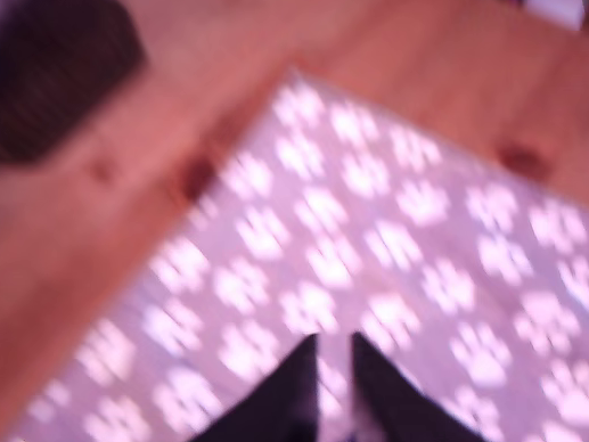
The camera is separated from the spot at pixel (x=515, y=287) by 359mm.
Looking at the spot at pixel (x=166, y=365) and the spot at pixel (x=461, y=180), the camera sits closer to the spot at pixel (x=166, y=365).
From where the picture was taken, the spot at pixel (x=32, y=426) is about 326mm away.
